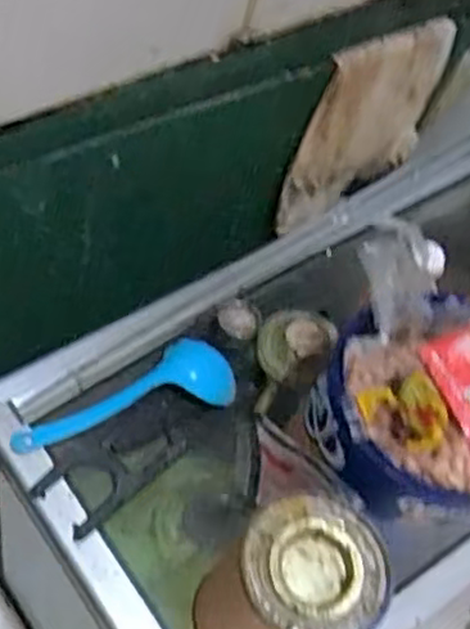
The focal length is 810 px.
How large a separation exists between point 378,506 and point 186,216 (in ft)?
1.126

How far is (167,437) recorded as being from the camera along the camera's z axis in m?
0.618

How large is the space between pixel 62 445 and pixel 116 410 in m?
0.049

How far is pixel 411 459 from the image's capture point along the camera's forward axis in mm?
469

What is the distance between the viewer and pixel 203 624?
548mm

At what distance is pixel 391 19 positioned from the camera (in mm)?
699

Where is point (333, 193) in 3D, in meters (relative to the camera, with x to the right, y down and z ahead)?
(0.094, -0.116, 0.828)

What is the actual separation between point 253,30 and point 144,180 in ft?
0.484

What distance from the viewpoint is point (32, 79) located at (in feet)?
1.684

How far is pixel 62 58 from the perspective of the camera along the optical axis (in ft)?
1.689

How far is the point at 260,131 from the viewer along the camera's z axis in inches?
28.10

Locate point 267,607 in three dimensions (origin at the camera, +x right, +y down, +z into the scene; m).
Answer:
(0.017, 0.159, 0.430)

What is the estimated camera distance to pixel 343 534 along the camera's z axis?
0.458m

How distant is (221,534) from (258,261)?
0.779 feet

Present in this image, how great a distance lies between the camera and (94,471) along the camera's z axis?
1.960 ft

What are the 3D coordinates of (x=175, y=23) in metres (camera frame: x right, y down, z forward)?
(-0.041, -0.187, 0.546)
